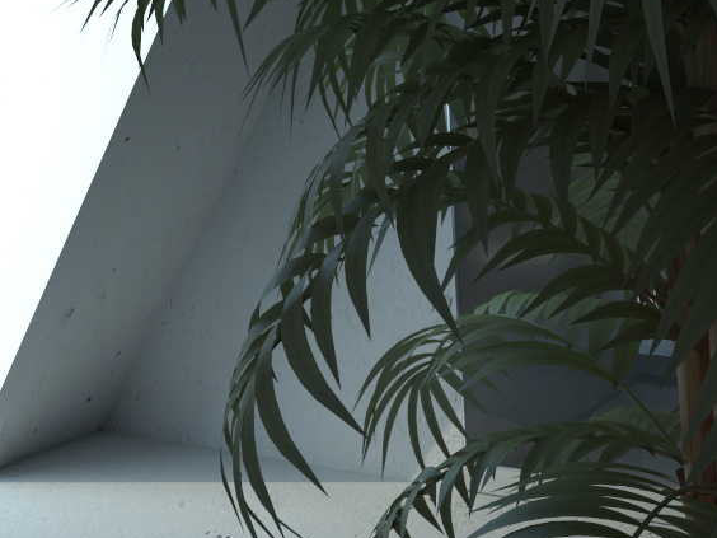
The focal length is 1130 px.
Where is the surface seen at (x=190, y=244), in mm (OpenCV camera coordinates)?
(-383, -55, 2541)

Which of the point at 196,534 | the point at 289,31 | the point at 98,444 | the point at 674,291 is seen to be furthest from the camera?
the point at 98,444

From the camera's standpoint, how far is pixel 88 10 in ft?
6.66

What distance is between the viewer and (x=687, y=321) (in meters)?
0.51

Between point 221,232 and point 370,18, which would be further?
point 221,232

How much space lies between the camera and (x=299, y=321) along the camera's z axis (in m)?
0.61

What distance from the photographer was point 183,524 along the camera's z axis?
2.15m

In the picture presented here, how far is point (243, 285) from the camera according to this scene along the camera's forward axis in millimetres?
2499

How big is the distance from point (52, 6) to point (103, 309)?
687mm

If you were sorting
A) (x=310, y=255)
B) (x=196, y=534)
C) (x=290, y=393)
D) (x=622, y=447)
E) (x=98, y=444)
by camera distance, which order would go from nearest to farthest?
(x=310, y=255), (x=622, y=447), (x=196, y=534), (x=290, y=393), (x=98, y=444)

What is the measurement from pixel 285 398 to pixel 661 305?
1.75 m

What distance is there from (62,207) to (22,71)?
280mm

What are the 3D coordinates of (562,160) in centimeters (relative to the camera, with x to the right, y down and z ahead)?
(11, -6, 63)

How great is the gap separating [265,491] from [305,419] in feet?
6.12

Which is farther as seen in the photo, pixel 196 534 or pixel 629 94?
pixel 196 534

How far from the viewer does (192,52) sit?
207cm

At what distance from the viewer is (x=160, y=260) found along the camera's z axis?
248 centimetres

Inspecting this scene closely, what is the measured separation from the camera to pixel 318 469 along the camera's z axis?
2436 mm

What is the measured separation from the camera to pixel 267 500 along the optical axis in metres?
0.61

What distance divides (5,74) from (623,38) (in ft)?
5.92

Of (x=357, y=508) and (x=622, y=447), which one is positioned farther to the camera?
(x=357, y=508)

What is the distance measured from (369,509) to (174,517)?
1.24ft

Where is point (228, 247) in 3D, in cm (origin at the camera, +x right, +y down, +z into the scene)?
(-29, -5, 251)
